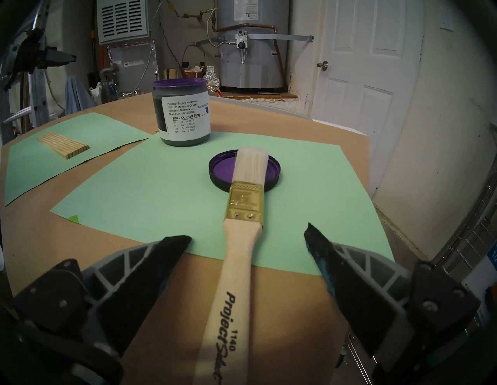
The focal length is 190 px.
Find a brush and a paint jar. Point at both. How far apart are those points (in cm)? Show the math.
Brush: pixel (223, 356), depth ≈ 6.7 cm
Paint jar: pixel (180, 99), depth ≈ 21.3 cm
Offset in the image plane ≈ 18.5 cm
Depth offset = 21.3 - 6.7 = 14.6 cm
Distance = √(offset in the image plane² + depth offset²) = √(18.5² + 14.6²) = 23.6 cm
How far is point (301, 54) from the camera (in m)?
1.45
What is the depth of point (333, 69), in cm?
118.8
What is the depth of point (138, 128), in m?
0.30
